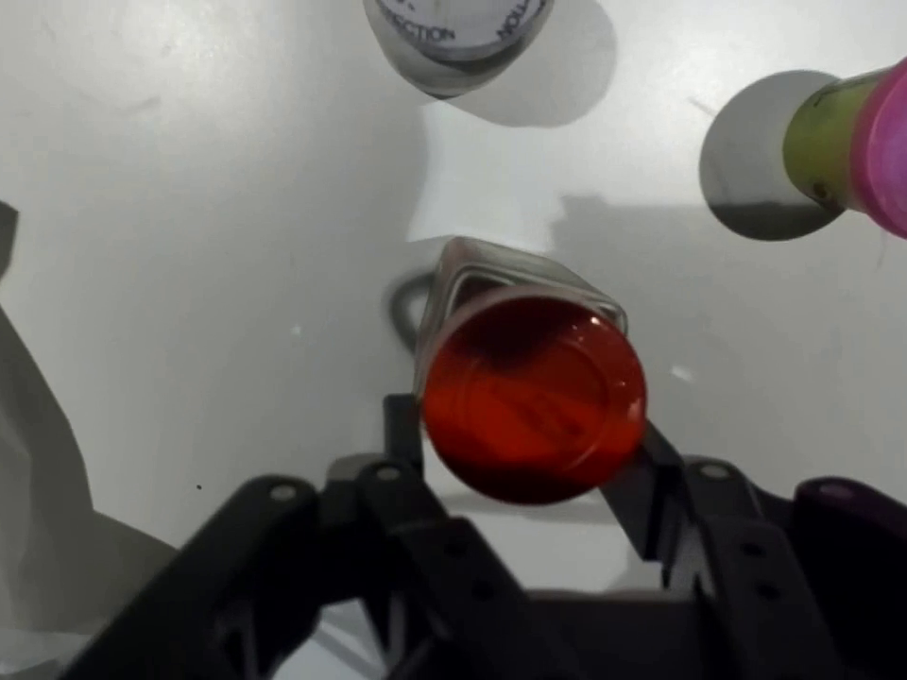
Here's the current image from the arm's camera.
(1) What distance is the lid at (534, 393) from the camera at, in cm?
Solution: Approximately 13.6 cm
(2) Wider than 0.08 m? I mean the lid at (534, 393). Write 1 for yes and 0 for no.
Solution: 0
